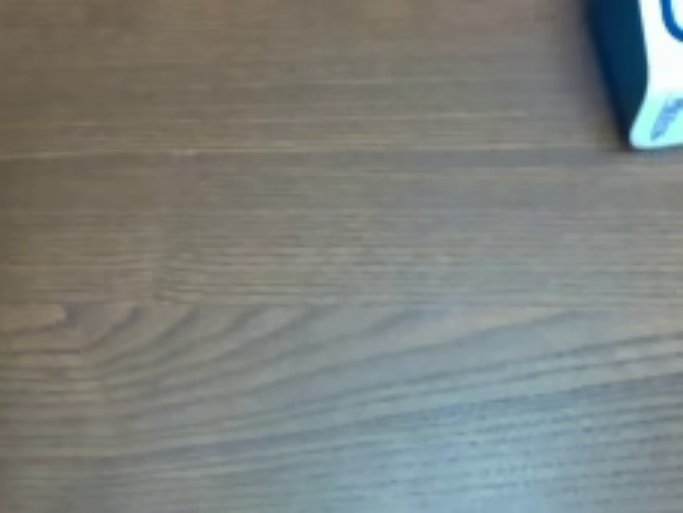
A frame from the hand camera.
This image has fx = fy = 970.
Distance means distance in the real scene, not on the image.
The straight-line distance between the spot at pixel (275,335) and the spot at pixel (565,266) is 156 mm.
The straight-line distance between the spot at pixel (639,436) and the spot at pixel (657,28) is 200 mm.
The straight-line distance between the spot at pixel (493,266) and the spot at pixel (290,201) is 113 mm.
